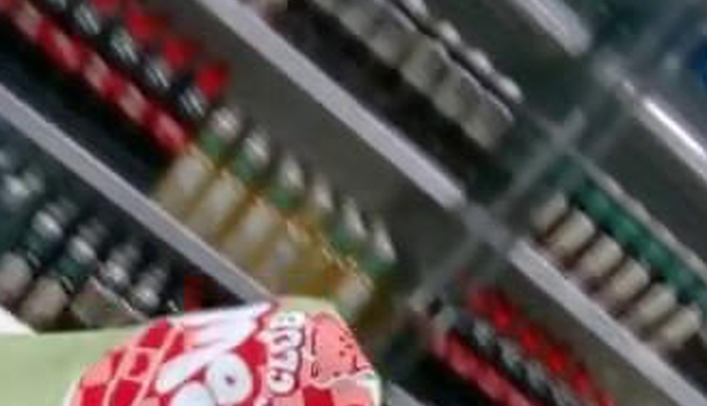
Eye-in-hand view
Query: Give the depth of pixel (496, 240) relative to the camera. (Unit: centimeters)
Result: 123
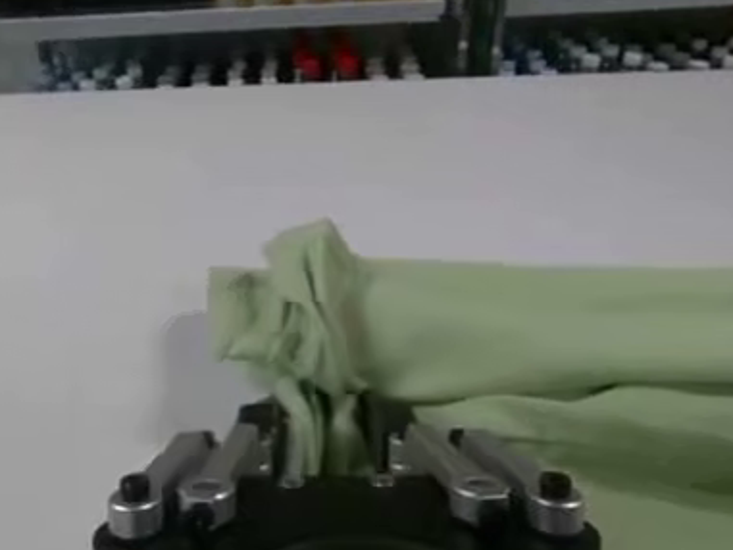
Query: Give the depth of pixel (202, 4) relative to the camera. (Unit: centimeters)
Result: 118
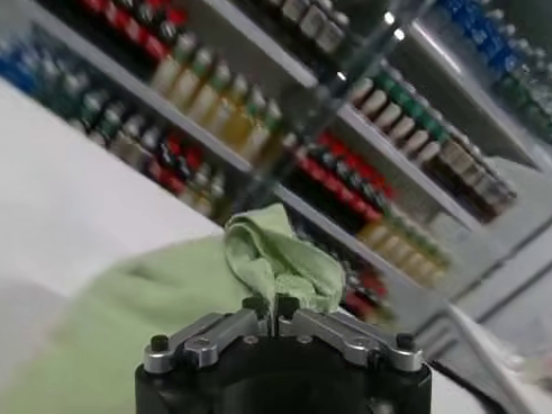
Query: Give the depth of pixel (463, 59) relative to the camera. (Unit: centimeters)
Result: 136
